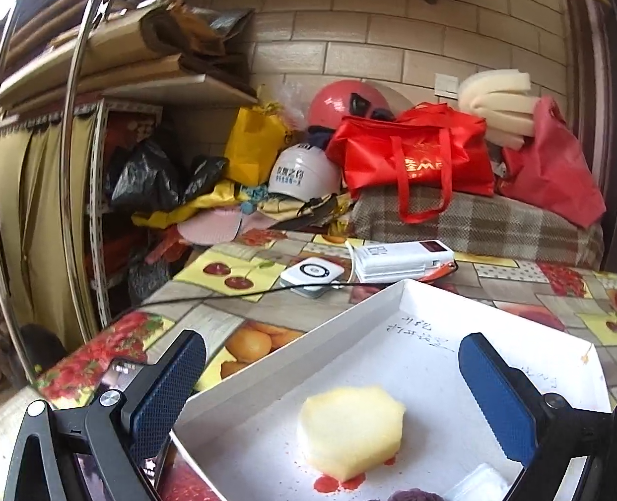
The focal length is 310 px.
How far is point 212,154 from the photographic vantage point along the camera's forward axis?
1050 mm

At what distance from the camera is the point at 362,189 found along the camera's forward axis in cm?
70.8

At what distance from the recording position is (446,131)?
61.9cm

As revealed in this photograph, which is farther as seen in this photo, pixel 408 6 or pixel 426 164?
pixel 408 6

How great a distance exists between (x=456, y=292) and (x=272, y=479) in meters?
0.382

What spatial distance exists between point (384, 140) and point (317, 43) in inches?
21.81

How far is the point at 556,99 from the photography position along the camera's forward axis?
75.8 cm

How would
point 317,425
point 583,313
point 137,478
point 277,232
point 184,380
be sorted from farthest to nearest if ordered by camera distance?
point 277,232, point 583,313, point 317,425, point 184,380, point 137,478

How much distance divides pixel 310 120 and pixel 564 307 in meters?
0.781

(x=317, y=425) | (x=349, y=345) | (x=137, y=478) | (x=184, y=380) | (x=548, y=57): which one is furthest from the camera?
(x=548, y=57)

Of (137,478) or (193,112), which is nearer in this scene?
(137,478)

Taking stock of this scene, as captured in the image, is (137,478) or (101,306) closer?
(137,478)

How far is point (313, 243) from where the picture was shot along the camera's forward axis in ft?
1.851

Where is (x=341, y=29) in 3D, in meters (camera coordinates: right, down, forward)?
(0.102, -0.785, 0.875)

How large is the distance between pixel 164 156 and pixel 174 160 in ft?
0.157

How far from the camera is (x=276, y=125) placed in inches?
32.65

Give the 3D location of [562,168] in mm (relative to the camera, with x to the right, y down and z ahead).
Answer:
(632, -211, 552)

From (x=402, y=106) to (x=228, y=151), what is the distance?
52.5 cm

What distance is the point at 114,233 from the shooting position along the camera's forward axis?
0.861m

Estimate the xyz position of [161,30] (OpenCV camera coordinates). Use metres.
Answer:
(-0.340, -0.488, 0.492)

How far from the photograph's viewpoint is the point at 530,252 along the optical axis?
2.032 ft

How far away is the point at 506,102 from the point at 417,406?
788mm

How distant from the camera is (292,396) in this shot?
0.210 metres
